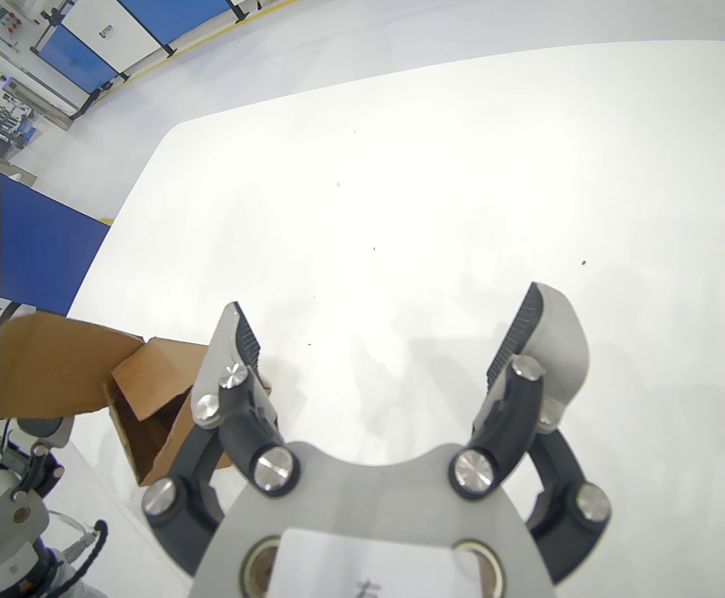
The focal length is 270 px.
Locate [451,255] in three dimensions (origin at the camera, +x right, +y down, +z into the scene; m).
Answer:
(0.069, -0.030, 0.238)

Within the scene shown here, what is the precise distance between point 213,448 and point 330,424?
16.3 cm

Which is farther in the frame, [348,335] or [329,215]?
[329,215]

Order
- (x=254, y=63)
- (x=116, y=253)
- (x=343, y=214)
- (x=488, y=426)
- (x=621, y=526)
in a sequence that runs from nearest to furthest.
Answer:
(x=488, y=426)
(x=621, y=526)
(x=343, y=214)
(x=116, y=253)
(x=254, y=63)

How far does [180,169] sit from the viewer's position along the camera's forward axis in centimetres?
47.8

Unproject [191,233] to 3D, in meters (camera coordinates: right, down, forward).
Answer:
(-0.272, -0.085, 0.392)

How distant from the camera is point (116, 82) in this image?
361.0 centimetres

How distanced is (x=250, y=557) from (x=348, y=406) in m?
0.184

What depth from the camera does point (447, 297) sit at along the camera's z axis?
22.6cm

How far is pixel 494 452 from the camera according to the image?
63 mm

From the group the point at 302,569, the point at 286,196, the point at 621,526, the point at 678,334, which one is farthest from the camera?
the point at 286,196

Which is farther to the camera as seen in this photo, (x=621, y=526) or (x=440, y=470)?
(x=621, y=526)

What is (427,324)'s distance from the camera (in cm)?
22.5

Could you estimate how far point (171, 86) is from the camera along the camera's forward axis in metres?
2.642

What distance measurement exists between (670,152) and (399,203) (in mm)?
222

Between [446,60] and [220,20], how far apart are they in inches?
130.30

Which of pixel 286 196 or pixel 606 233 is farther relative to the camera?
pixel 286 196

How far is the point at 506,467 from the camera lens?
61 mm

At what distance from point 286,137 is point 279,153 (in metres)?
0.028

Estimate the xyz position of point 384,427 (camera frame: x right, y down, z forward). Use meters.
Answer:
(0.010, 0.106, 0.208)

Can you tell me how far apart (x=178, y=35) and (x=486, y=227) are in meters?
4.765

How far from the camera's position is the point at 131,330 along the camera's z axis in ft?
1.197

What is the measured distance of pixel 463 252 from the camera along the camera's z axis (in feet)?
0.772
